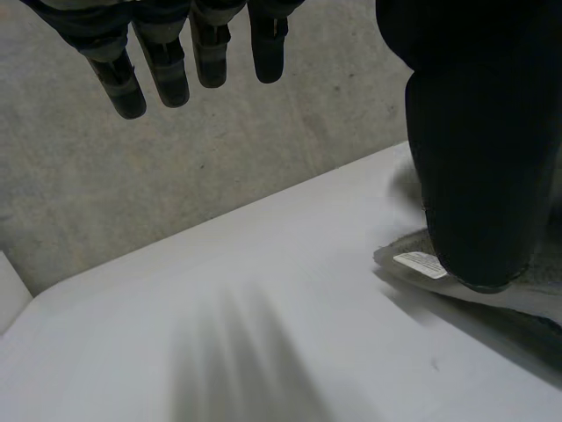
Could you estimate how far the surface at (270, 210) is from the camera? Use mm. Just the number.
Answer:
601
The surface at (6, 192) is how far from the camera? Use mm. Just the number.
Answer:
575
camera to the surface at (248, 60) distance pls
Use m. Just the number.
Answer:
0.631
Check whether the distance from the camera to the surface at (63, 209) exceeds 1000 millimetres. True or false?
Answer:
False.
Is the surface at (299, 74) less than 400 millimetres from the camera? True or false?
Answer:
False.
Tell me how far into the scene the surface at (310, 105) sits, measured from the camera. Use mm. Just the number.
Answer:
681
